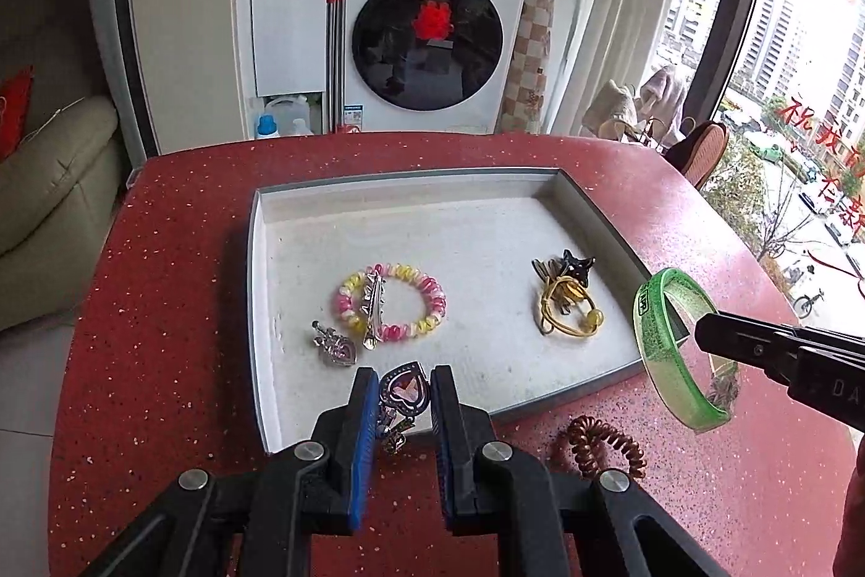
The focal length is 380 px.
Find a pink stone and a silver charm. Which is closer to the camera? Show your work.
Pink stone: at (401, 386), depth ≈ 12.9 cm
Silver charm: at (335, 346), depth ≈ 22.9 cm
Compare the depths: 12.9 < 22.9
Answer: pink stone
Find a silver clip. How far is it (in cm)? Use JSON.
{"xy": [372, 309], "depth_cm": 24.1}
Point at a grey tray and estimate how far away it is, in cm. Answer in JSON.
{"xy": [253, 290], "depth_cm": 22.8}
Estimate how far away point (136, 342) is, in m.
0.22
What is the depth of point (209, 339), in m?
0.23
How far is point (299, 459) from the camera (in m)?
0.07
